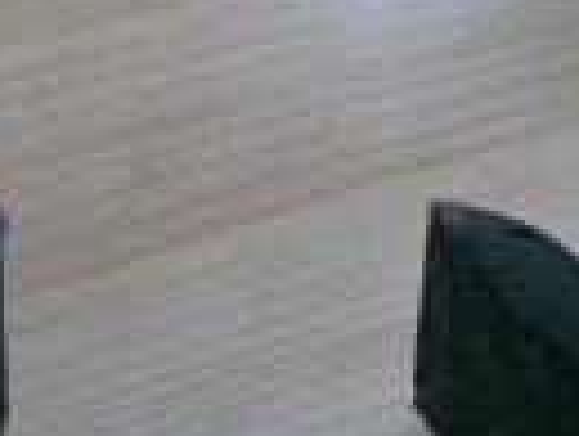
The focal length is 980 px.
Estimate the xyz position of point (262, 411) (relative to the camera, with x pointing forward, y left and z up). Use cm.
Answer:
(14.1, 0.4, -2.8)

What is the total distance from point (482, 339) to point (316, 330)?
5.8 cm

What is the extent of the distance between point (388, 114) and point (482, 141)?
0.017 meters

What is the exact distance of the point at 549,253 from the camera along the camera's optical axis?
3.70 inches

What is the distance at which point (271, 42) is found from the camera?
0.188m

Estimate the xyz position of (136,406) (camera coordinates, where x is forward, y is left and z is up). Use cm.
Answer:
(13.9, 2.2, -2.7)

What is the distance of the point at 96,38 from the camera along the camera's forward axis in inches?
7.22

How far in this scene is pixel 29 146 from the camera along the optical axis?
165mm

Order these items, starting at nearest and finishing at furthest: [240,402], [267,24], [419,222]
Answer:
[240,402]
[419,222]
[267,24]

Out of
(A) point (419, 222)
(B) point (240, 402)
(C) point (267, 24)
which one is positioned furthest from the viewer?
(C) point (267, 24)

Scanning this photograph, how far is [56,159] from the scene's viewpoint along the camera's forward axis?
16.4 centimetres

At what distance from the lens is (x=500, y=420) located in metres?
0.092

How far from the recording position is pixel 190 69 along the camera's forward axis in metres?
0.181

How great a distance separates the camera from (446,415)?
10.6cm

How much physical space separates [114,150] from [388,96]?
5.1 cm

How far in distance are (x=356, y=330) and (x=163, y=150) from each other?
0.046 m

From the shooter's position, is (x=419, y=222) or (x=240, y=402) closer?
(x=240, y=402)

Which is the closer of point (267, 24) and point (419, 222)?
point (419, 222)

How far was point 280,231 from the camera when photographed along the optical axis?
6.32 inches

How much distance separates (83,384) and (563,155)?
0.302 feet

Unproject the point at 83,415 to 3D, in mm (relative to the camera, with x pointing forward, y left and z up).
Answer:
(137, 30, -28)

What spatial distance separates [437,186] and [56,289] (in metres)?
0.066
